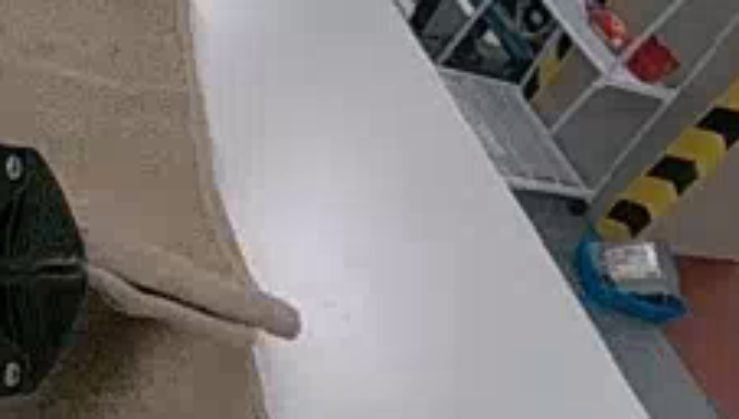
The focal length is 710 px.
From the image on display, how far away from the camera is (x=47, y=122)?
1.083 feet

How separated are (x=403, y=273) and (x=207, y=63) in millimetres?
184

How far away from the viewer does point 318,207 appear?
1.322ft

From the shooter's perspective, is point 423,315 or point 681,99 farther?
point 681,99

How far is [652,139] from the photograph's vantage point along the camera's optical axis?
225.2cm

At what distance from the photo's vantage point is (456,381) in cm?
35.9

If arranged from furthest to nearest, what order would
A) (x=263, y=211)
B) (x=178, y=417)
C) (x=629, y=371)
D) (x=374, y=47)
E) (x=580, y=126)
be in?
(x=580, y=126) > (x=629, y=371) > (x=374, y=47) > (x=263, y=211) > (x=178, y=417)

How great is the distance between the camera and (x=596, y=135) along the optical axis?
2.387m

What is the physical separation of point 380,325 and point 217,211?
101 millimetres

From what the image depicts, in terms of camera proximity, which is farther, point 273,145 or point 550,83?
point 550,83

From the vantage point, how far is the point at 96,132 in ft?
1.122

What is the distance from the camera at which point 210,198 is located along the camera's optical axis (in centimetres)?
35.1

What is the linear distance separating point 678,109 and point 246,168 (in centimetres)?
205.4

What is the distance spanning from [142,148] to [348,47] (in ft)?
0.818

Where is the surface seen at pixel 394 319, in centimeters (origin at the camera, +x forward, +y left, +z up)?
(36.8, -1.2, -5.7)

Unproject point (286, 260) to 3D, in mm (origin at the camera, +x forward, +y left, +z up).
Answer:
(361, 43, -26)

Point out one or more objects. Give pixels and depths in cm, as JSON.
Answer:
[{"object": "towel", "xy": [11, 57], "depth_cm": 34.7}]

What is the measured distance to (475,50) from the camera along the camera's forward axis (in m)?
2.902
